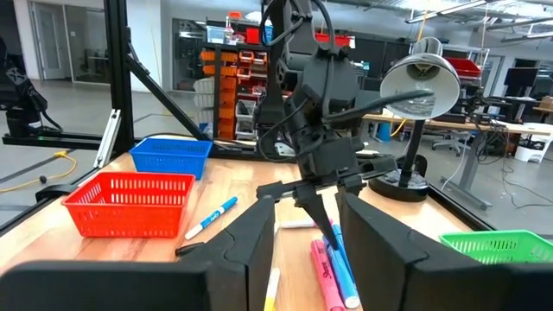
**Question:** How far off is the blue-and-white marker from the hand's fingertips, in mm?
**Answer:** 392 mm.

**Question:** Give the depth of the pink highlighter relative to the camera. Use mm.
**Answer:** 324 mm.

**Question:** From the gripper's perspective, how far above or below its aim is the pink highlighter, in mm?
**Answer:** Down by 194 mm.

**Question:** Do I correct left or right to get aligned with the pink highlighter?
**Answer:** Right.

